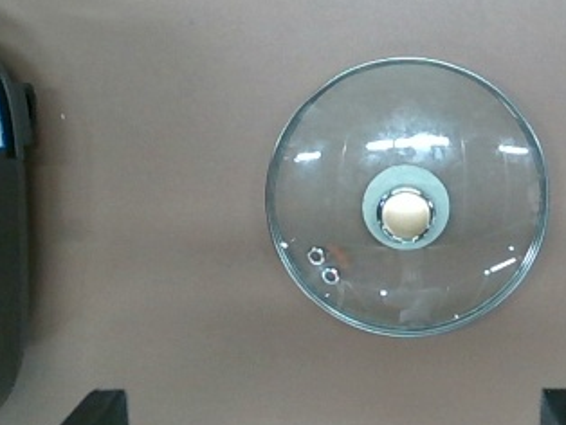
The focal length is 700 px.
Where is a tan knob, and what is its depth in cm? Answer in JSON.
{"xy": [404, 215], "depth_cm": 53.8}
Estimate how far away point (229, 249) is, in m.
0.60
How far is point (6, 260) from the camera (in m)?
0.54
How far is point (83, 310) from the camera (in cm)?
61.3
